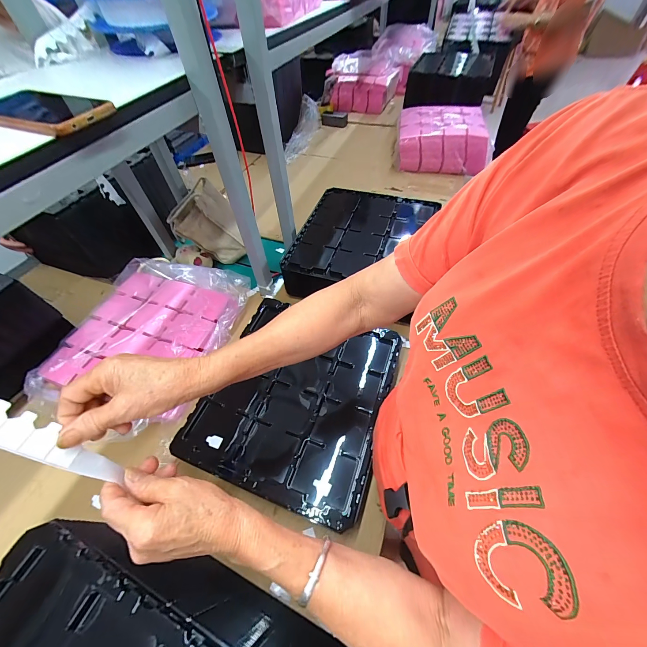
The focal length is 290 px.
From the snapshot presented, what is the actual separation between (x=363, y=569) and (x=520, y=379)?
0.225 meters

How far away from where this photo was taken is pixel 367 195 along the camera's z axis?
853 millimetres

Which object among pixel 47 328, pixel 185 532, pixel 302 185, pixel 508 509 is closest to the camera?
pixel 508 509

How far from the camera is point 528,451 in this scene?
0.175 metres

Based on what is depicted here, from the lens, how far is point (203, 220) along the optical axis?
2.530 feet

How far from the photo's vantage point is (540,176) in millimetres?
195

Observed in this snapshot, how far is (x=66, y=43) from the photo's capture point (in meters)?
0.492

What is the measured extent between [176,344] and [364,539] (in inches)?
20.32

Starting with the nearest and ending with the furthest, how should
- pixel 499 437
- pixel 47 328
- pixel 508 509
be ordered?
pixel 508 509, pixel 499 437, pixel 47 328

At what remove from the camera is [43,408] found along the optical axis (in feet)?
1.796

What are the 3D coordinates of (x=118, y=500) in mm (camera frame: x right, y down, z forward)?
(-180, 155, 252)

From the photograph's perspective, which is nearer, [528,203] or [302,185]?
[528,203]

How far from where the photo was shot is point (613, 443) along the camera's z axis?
5.54 inches

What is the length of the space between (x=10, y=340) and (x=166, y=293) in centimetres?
31.3

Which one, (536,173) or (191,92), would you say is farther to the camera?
(191,92)

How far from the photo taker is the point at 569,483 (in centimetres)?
15.3

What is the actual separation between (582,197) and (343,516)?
18.42 inches

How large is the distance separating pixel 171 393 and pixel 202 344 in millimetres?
430

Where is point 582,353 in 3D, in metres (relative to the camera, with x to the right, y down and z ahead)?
(0.141, 0.016, 0.156)

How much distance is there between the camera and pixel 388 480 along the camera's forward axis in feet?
1.174

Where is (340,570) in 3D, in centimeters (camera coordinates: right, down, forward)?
(1.5, 22.3, 26.0)

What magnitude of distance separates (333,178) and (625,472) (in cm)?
134.5
